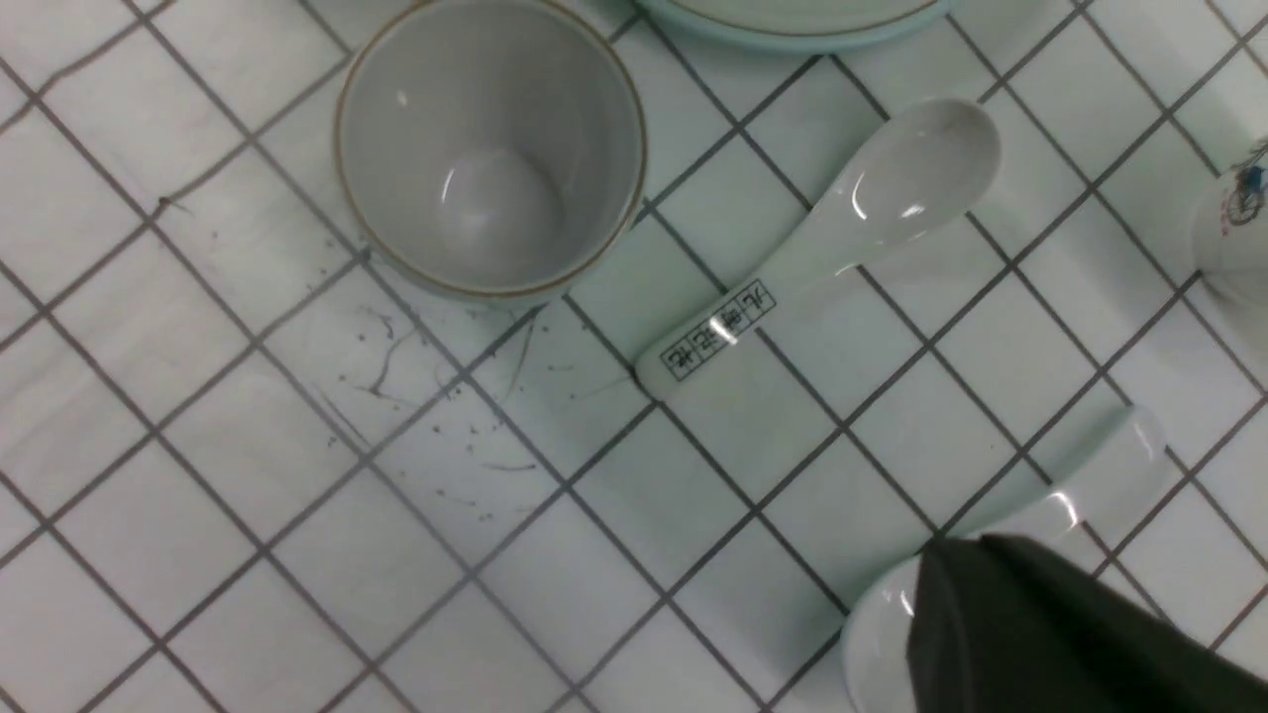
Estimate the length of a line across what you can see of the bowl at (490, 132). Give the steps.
True size: about 7.4 cm
Edge pixels: (335, 152), (645, 152)
Size in pixels = 645 - 335 = 310 px
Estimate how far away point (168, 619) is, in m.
0.271
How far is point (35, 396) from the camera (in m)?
0.270
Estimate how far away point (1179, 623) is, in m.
0.316
